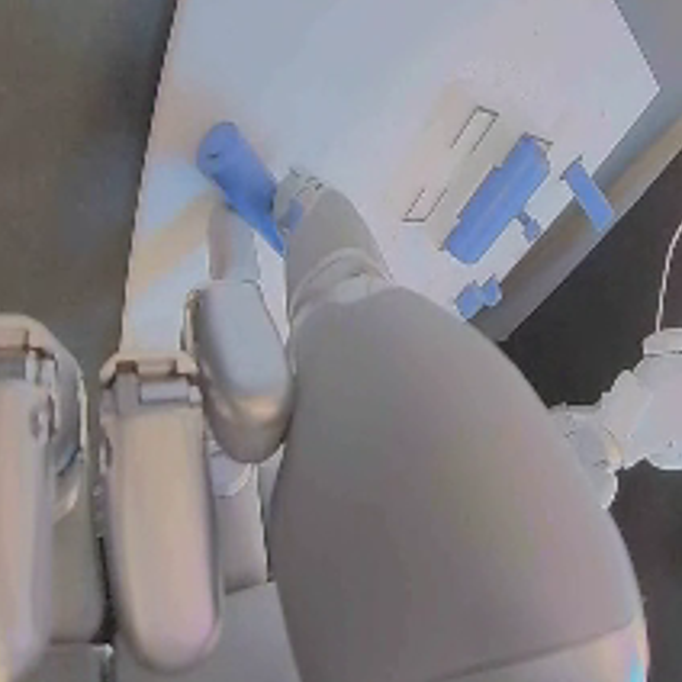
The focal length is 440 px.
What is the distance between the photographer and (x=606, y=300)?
2.350ft

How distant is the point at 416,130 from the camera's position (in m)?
0.164

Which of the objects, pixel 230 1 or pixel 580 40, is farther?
pixel 580 40

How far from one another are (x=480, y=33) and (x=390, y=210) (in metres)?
0.074

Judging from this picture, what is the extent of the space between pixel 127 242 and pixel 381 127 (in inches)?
3.75

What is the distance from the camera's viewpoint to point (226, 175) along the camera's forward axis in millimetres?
115

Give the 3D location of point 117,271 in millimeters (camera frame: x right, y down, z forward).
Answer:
(-76, -18, 136)

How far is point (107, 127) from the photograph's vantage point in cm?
9.6

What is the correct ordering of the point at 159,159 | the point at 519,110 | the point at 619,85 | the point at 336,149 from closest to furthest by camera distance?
the point at 159,159 → the point at 336,149 → the point at 519,110 → the point at 619,85

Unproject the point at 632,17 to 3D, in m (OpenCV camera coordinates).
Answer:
(0.167, -0.145, 0.186)

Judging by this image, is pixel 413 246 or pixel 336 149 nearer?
pixel 336 149

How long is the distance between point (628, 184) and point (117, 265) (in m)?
0.605

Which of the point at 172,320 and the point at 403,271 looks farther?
the point at 403,271

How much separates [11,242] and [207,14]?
0.245 ft

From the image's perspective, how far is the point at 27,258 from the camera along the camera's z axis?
10.7cm

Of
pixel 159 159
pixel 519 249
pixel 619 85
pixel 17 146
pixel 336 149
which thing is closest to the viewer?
pixel 17 146

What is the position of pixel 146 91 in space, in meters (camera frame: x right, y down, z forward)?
(-0.049, -0.050, 0.095)

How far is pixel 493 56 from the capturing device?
153mm

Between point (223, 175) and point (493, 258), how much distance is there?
0.276m

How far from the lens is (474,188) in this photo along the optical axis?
0.644ft

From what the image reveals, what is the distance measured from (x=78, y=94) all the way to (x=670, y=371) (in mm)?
441

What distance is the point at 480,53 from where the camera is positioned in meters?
0.148

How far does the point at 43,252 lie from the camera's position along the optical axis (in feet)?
0.362
